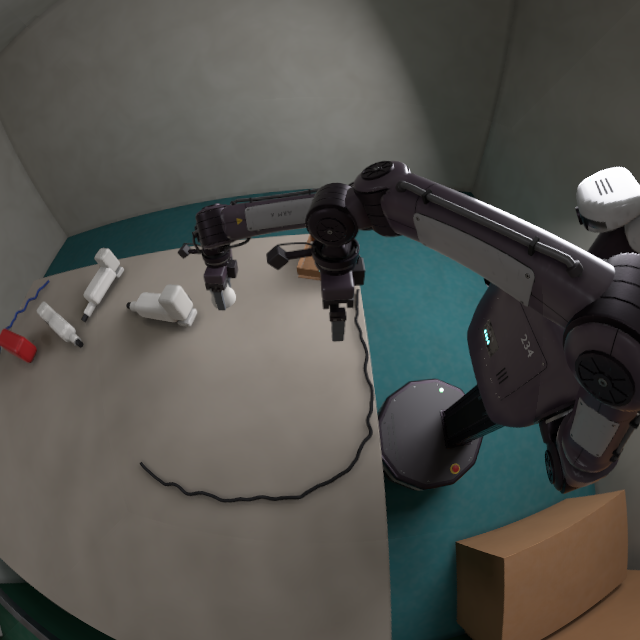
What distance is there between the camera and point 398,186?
9.90 inches

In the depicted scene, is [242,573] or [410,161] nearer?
[242,573]

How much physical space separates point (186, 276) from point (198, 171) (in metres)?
1.95

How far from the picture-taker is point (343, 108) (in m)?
1.92

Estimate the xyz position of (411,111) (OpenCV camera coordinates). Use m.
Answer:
(0.795, -1.811, 1.914)

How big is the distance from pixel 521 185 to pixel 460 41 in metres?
1.33

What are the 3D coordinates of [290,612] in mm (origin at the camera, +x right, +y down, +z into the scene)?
(-72, 711, 424)

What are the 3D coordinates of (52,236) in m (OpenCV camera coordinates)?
(-3.428, -1.070, 2.374)

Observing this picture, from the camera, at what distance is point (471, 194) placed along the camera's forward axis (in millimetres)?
2574

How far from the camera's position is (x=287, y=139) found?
2.16 metres

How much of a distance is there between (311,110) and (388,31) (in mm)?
963

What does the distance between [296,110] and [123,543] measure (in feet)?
9.25

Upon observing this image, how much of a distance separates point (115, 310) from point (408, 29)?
2.68 m

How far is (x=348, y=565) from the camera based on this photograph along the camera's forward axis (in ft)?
1.64

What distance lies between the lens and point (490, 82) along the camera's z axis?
5.065ft

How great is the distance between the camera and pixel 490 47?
1.26 meters

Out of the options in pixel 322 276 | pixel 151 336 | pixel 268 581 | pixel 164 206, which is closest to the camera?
pixel 322 276

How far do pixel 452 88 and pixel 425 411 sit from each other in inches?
99.83

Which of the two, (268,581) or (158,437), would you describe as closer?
(268,581)

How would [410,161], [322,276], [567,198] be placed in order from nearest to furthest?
[322,276] → [567,198] → [410,161]

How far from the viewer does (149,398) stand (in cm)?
75.1

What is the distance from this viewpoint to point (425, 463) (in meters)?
1.04

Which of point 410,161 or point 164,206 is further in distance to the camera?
point 164,206
